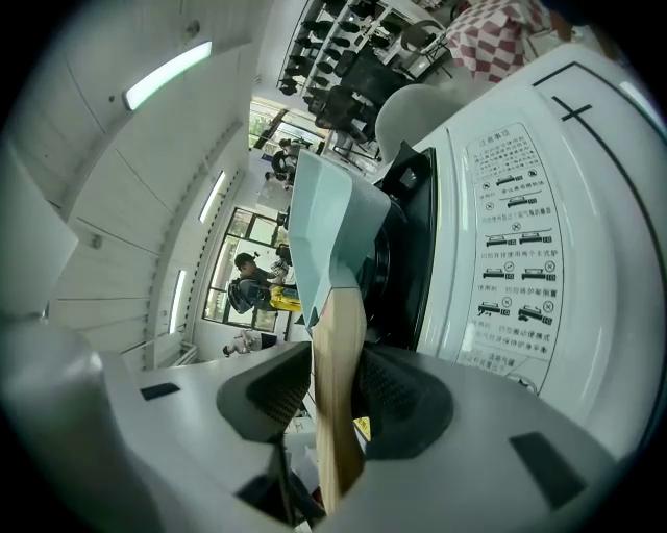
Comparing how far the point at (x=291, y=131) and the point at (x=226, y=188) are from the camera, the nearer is the point at (x=226, y=188).
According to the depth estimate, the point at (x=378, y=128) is 0.44 m from the camera.
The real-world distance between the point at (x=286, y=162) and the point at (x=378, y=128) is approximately 0.87 m.
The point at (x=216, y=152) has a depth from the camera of 2.37 m.
